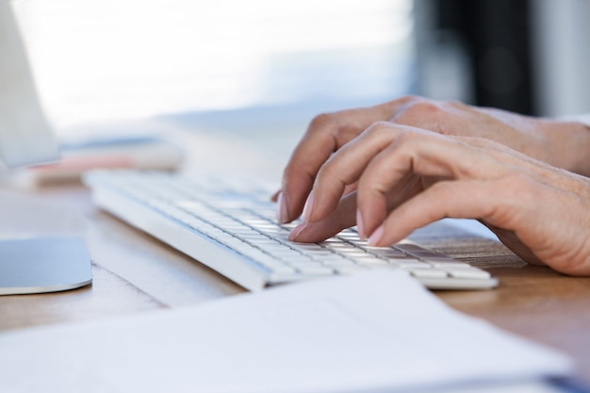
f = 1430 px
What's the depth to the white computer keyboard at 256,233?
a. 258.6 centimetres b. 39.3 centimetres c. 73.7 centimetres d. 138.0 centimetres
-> c
